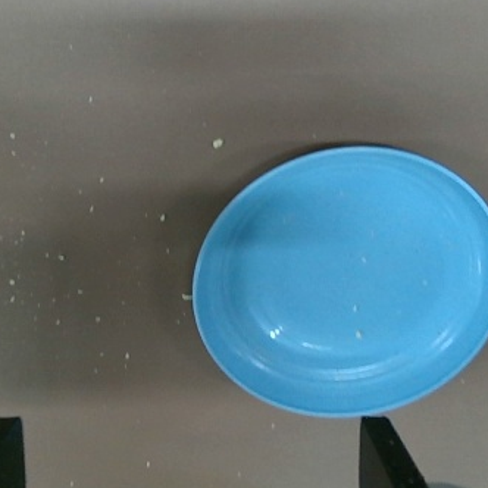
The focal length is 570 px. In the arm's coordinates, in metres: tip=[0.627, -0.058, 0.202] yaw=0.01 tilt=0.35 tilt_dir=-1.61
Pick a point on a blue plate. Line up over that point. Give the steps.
Blue plate: pixel (350, 281)
Spot straight below the gripper: (217, 168)
Offset right in the image ≈ 0.087 m
Offset up in the image ≈ -0.079 m
Image right, in the arm's axes = (cos(yaw), sin(yaw)) = (cos(0.01), sin(0.01)) = (1.000, 0.010)
Image up, in the arm's axes = (-sin(yaw), cos(yaw)) = (-0.010, 1.000)
Move = offset right * image right + offset up * image up = 0.087 * (1.000, 0.010) + (-0.079) * (-0.010, 1.000) = (0.088, -0.078) m
New position = tip + move = (0.627, -0.058) + (0.088, -0.078) = (0.715, -0.136) m
Distance to move = sqrt(0.088^2 + (-0.078)^2) = 0.118 m
Lined up already (within 0.02 m)? 0.118 >= 0.02, so no
